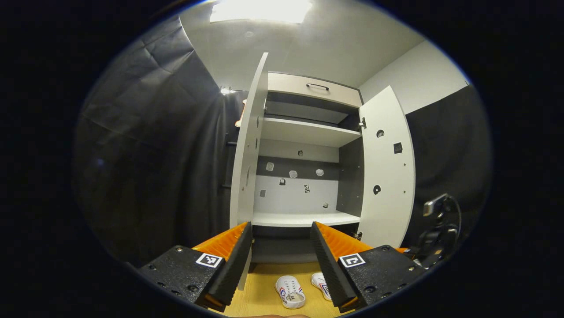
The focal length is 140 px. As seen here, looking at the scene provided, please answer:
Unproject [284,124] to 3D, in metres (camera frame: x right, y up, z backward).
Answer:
(0.011, 0.176, -0.589)

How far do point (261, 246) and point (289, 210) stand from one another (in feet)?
0.912

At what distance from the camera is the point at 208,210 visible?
783 mm

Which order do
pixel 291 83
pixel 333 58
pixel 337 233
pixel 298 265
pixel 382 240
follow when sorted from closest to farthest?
1. pixel 337 233
2. pixel 382 240
3. pixel 298 265
4. pixel 291 83
5. pixel 333 58

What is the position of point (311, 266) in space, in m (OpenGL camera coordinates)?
(0.138, -0.558, -0.471)

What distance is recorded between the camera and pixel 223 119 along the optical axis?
38.75 inches

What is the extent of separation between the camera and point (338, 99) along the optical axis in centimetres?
59.0

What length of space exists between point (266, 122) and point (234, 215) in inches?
18.61

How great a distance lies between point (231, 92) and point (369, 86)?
211.9 cm

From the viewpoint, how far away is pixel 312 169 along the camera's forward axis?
2.593ft

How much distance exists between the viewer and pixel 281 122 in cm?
57.2

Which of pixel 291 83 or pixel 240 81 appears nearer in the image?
pixel 291 83

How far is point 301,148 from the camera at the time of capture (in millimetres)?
802

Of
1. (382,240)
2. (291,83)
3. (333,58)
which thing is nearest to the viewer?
(382,240)

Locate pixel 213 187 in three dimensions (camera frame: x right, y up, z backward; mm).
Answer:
(-451, -205, -844)

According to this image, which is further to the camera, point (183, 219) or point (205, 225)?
point (205, 225)

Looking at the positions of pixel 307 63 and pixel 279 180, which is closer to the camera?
pixel 279 180

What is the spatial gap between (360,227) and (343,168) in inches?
15.25

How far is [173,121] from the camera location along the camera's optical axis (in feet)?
1.660

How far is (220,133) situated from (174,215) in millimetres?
710

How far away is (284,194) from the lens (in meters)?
0.752

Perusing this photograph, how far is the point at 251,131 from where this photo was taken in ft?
0.996

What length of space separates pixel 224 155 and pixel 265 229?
1.984 feet
